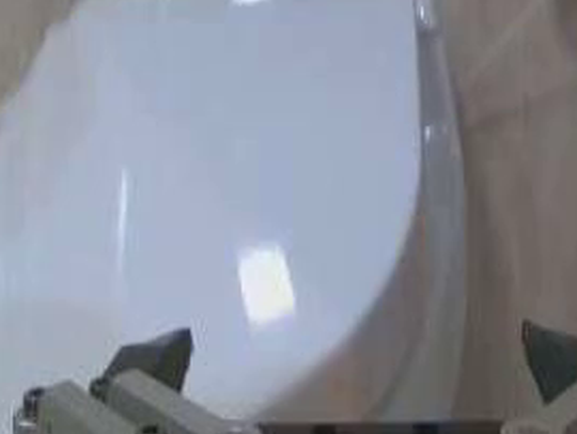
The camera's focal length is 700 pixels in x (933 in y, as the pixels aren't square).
### the point at (349, 80) or the point at (565, 82) nearer to camera
A. the point at (565, 82)
B. the point at (349, 80)
B.

### Okay, how far behind the point at (315, 298) does the point at (377, 48) sit?
A. 9 cm
B. 19 cm
B.

### In terms of distance from the camera, does the point at (469, 54) exceed the point at (125, 48)?
A. Yes
B. No
A.

